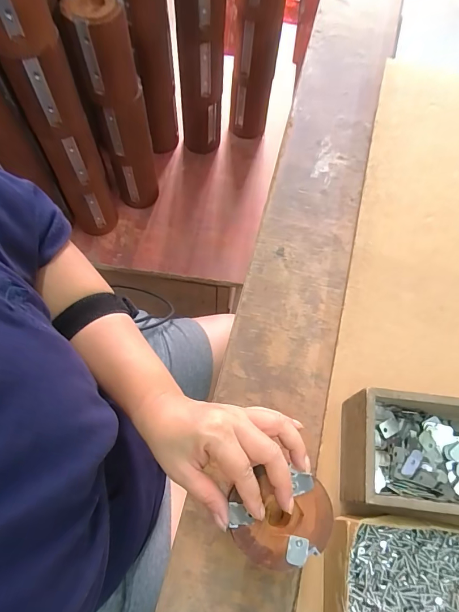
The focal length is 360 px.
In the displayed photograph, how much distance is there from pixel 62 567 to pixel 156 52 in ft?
2.68

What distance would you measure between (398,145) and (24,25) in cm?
45.2

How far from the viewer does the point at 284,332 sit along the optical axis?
0.42 m

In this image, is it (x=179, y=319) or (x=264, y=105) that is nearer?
(x=179, y=319)

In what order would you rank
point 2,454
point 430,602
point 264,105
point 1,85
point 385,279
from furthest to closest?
point 264,105, point 1,85, point 385,279, point 430,602, point 2,454

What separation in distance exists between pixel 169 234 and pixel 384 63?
406mm

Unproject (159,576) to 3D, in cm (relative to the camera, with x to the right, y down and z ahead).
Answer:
(-7.6, 29.7, 32.1)

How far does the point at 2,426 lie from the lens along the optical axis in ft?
0.49

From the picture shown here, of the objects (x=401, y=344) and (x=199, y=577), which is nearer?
(x=199, y=577)

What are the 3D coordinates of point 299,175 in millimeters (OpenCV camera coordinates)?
(87, -151, 526)

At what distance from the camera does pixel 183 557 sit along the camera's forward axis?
0.965ft

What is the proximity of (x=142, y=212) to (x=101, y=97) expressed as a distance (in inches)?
8.47

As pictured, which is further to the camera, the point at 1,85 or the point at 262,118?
the point at 262,118

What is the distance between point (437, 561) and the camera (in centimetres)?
27.6

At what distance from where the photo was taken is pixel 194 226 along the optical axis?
0.77 m

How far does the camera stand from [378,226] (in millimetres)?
469

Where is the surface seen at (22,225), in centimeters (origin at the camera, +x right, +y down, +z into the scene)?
(-14.8, -5.0, 26.9)

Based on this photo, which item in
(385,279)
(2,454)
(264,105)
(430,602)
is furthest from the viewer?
(264,105)

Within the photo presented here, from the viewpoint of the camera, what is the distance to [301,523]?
0.24 metres

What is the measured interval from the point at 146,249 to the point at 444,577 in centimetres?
67.5

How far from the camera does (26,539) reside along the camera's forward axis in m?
0.14

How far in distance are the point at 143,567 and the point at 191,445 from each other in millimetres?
214

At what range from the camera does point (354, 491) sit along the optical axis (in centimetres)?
28.6
